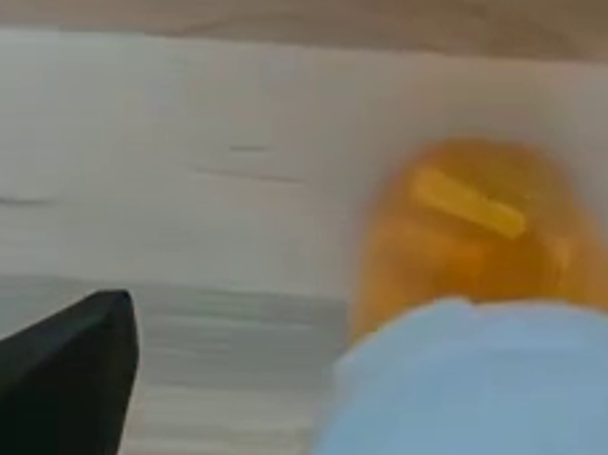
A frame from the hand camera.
Measure the straight-line distance from the orange bottle @ (507, 413) to the spot at pixel (435, 52). Round it. -> 0.06m
Depth of the spot at pixel (129, 38) from the viewer? Round it. -> 0.14m
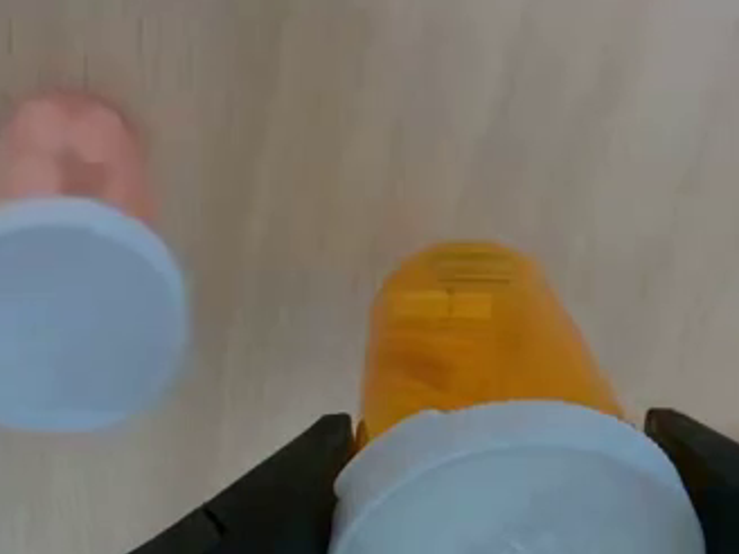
Measure the straight-line distance from the pink bottle @ (50, 296) to the spot at pixel (66, 106). Round it. -> 0.06m
Depth of the pink bottle @ (50, 296) from the viewer? Round it. -> 0.07m
